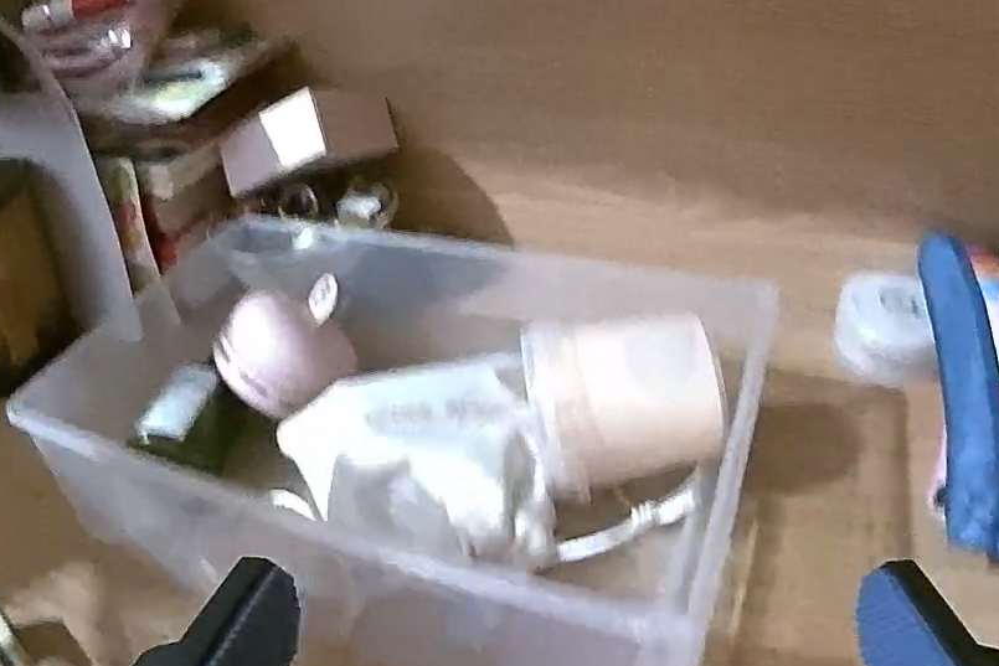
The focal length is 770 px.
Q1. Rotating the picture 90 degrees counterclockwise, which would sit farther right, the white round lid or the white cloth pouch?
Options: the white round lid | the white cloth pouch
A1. the white cloth pouch

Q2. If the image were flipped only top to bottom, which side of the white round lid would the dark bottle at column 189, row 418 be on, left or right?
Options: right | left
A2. left

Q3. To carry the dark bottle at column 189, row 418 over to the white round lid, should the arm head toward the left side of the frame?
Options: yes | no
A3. no

